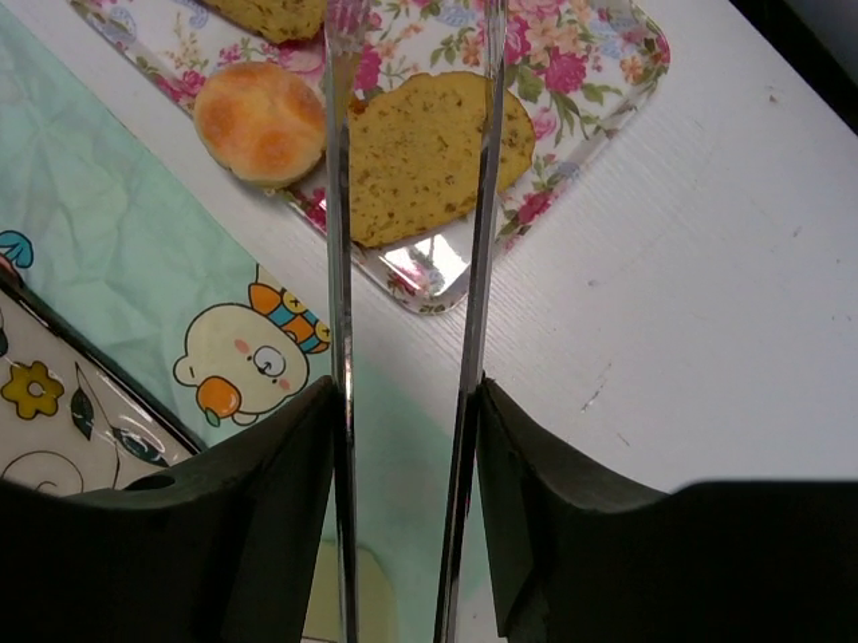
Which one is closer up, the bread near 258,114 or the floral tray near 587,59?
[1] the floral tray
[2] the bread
[2] the bread
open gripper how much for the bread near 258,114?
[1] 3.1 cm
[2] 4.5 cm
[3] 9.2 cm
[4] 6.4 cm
[4] 6.4 cm
